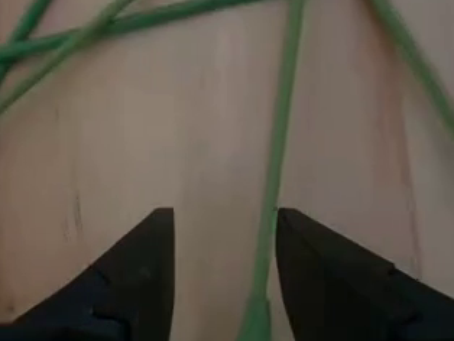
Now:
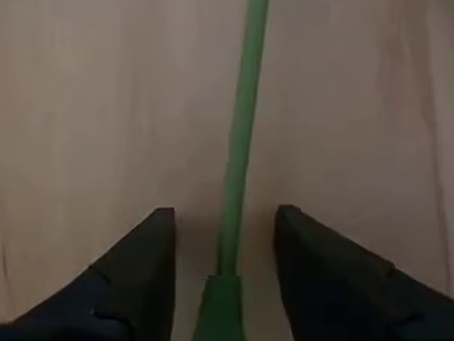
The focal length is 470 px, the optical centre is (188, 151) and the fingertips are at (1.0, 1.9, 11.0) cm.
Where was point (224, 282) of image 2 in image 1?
[258, 305]
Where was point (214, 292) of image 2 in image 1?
[250, 314]
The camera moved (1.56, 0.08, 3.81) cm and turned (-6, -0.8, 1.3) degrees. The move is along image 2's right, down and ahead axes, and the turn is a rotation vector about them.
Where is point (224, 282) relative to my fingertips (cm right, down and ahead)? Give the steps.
Match in image 1: (258, 305)
Lens distortion: small
Without the rotation = (258, 305) rotated by (6, 0.8, -1.3) degrees = (266, 251)
Parallax in x = 266 - 224 = 42 px
Pixels from centre = 266 - 188 = 78 px
Depth = (focal length · move right - pixels from centre · move ahead) / parallax = (470 · 1.56 - 78 · 3.81) / 42 = (733.2 - 297.18) / 42 = 436.02 / 42 = 10.4 cm
Right of the camera = (x - centre x) · depth / focal length = (224 - 188) · 10.4 / 470 = 0.8 cm
Down from the camera = (y - centre y) · depth / focal length = (282 - 151) · 10.4 / 470 = 2.9 cm
Offset = (right, down, depth) - fingertips = (0.8, 2.9, 10.4) - (1.0, 1.9, 11.0) = (-0.2, 1.0, -0.6) cm
Would closing now pinch that exact spot? yes
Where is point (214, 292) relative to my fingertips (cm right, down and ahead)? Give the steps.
Match in image 1: (250, 314)
Lens distortion: small
Without the rotation = (250, 314) rotated by (6, 0.8, -1.3) degrees = (258, 259)
Parallax in x = 258 - 214 = 44 px
Pixels from centre = 258 - 188 = 70 px
Depth = (focal length · move right - pixels from centre · move ahead) / parallax = (470 · 1.56 - 70 · 3.81) / 44 = (733.2 - 266.7) / 44 = 466.5 / 44 = 10.6 cm
Right of the camera = (x - centre x) · depth / focal length = (214 - 188) · 10.6 / 470 = 0.6 cm
Down from the camera = (y - centre y) · depth / focal length = (292 - 151) · 10.6 / 470 = 3.2 cm
Offset = (right, down, depth) - fingertips = (0.6, 3.2, 10.6) - (1.0, 1.9, 11.0) = (-0.4, 1.3, -0.4) cm
Would closing now pinch that exact spot? maybe
